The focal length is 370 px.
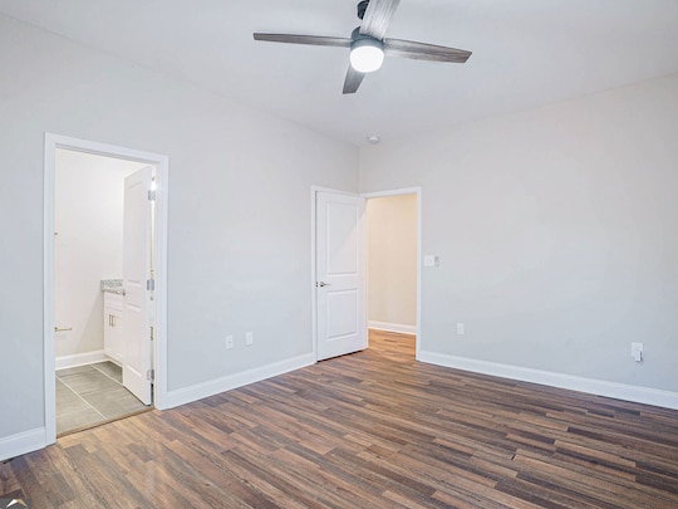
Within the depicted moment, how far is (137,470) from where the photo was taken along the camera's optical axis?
7.53 feet

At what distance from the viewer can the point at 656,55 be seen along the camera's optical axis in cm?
279

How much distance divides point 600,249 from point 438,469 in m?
2.56

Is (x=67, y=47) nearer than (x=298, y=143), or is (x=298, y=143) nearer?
(x=67, y=47)

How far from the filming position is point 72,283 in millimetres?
4684

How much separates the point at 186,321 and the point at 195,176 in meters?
1.30

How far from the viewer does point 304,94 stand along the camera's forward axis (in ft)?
11.6

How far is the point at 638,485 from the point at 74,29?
4.51m

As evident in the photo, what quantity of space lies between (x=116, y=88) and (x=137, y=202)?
3.29ft

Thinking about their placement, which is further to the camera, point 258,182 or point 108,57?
point 258,182

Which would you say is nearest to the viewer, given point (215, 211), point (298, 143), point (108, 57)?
point (108, 57)

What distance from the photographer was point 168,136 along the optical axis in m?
3.27

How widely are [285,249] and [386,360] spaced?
6.17 feet

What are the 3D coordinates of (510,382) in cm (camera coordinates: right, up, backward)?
(177, -132, -379)

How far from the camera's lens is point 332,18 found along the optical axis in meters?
2.39

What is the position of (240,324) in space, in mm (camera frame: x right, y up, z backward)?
(-984, -707, -3791)

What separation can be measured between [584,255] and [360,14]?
2.92 meters

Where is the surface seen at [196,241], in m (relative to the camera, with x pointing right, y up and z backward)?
(-1.29, 0.11, -3.45)

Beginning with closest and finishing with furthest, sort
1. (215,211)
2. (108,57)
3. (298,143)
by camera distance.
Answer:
(108,57) → (215,211) → (298,143)

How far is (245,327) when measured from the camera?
3.84 metres

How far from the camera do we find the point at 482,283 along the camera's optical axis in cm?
414

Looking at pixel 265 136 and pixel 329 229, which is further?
pixel 329 229

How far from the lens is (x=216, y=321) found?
360 cm
